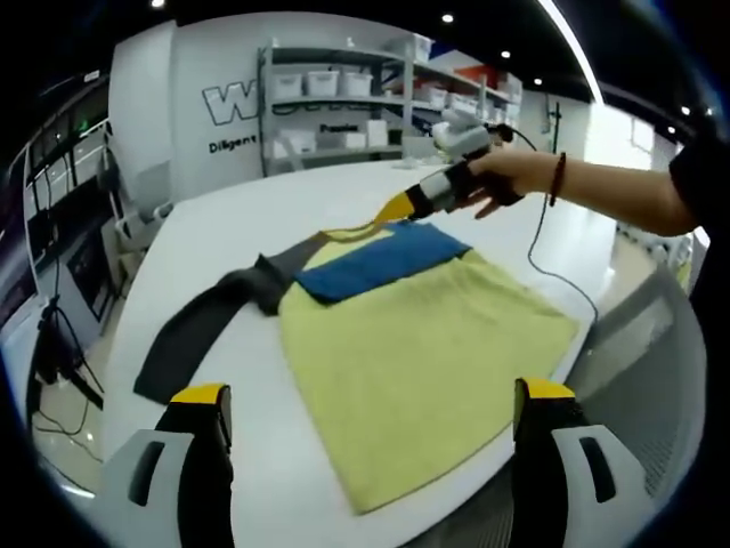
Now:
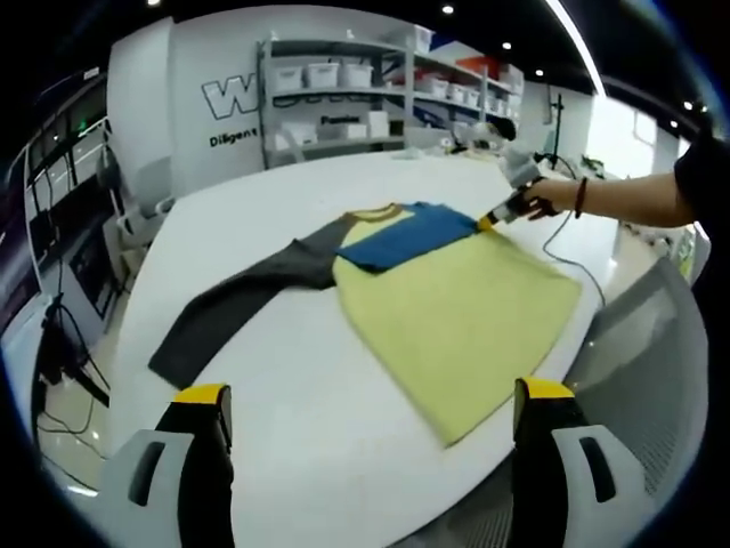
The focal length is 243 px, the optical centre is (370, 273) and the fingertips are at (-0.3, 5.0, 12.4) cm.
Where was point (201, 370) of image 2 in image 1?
[188, 379]
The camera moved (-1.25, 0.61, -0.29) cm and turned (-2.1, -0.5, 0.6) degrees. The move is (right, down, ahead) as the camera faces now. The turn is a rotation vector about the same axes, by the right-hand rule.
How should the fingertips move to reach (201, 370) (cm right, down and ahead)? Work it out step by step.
Same point in image 1: (188, 379)
Lens distortion: too large to triangulate
Estimated depth ~ 20.6 cm
Right of the camera ~ -18.9 cm
Down from the camera ~ 10.8 cm
Offset = (right, down, depth) - fingertips = (-18.9, 10.8, 20.6) - (-0.3, 5.0, 12.4) = (-18.6, 5.8, 8.2) cm
Is that point where the fingertips would close? no
